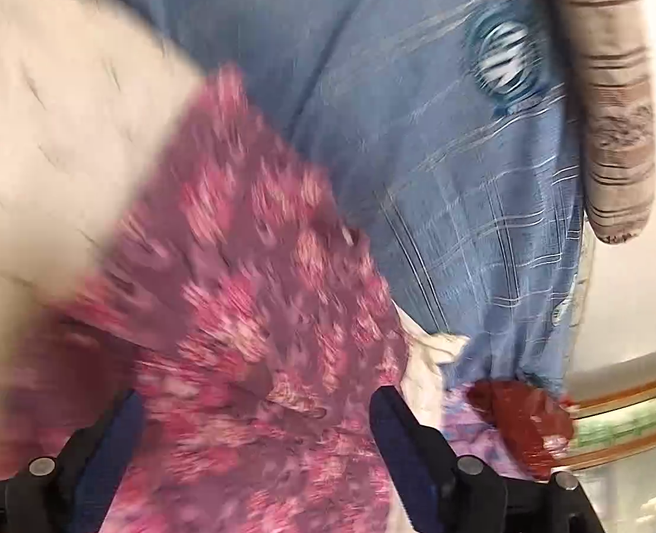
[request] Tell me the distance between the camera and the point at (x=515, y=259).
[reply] 56.6 centimeters
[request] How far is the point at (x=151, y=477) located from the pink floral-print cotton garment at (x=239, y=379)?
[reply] 8.9 centimeters
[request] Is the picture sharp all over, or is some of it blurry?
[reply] Some of it is blurry, especially the left side, which looks smeared by motion.
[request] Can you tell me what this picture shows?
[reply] A black two-fingered gripper is held over a pile of fabrics, including a purplish cloth with pink flowers and some blue denim, with a striped brown and beige item at the upper right.
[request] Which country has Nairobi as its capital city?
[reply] Nairobi is the capital of Kenya.
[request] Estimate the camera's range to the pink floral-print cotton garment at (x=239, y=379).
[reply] 21.4 centimeters
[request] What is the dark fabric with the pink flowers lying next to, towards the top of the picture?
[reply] It is lying next to blue denim with pale stitching.
